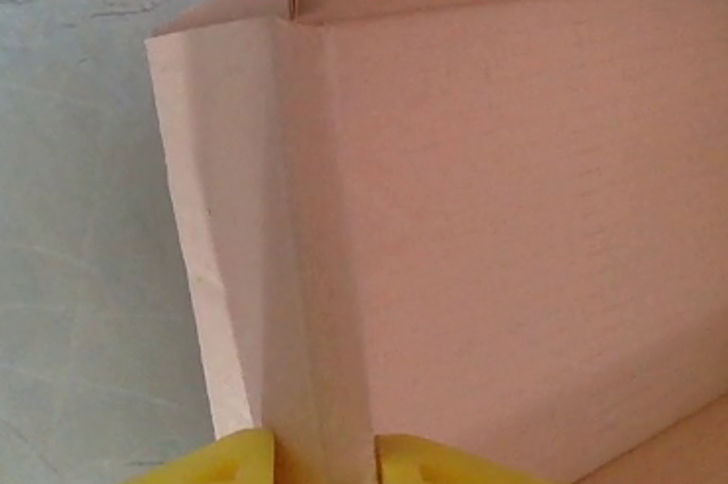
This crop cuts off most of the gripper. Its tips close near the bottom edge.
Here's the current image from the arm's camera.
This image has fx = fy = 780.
Forward gap along the gripper's pointing direction between gripper tips and the paper box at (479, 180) (inches)? Tell me briefly.
Answer: 2.1 inches ahead.
What two moves in the plane normal to the approach direction would put the TCP in line with the paper box (inches)? Use a full sentence.
Answer: Move 1.0 inches to the right and 0.5 inches up to align with the paper box.
